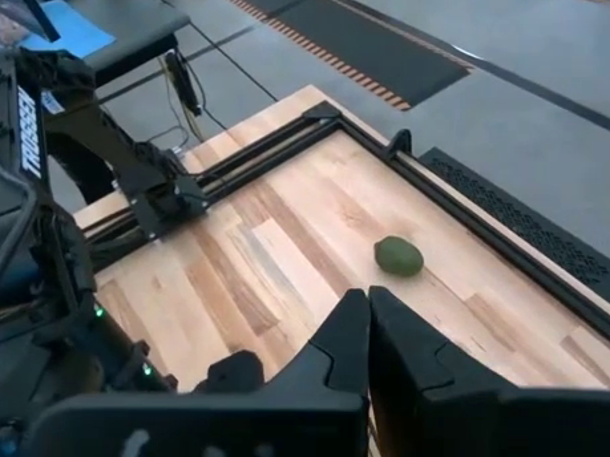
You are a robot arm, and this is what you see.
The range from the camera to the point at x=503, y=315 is 57.0 cm.
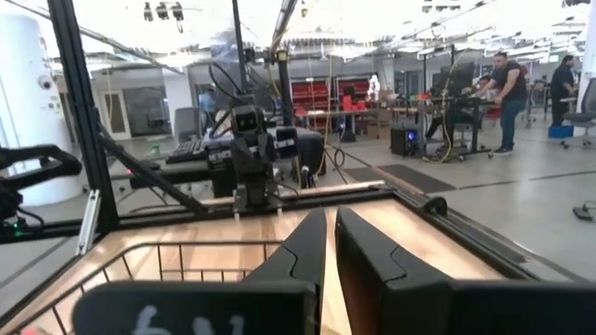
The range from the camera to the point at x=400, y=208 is 74.0 cm.
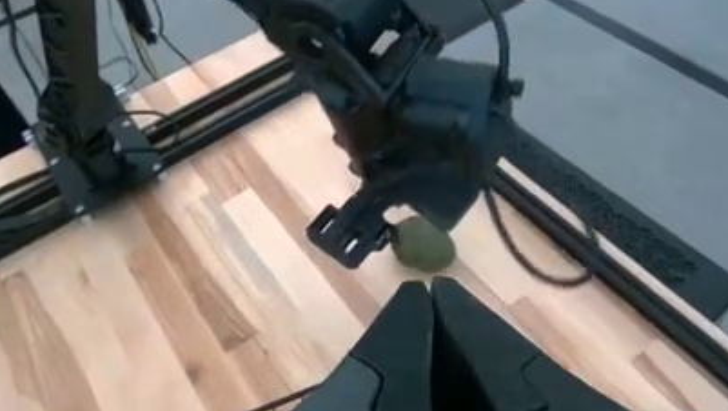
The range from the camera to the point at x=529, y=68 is 216.7 cm.
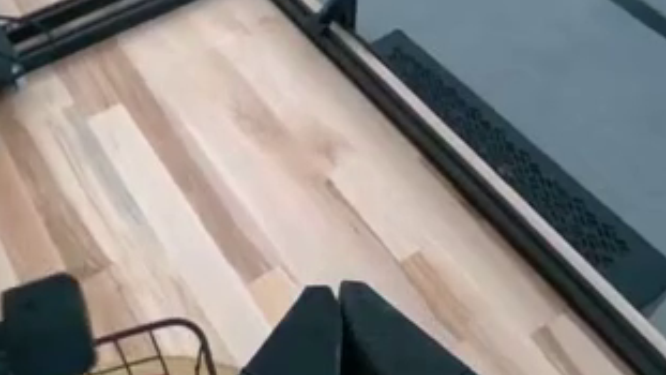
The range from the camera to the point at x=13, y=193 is 67.6 cm.
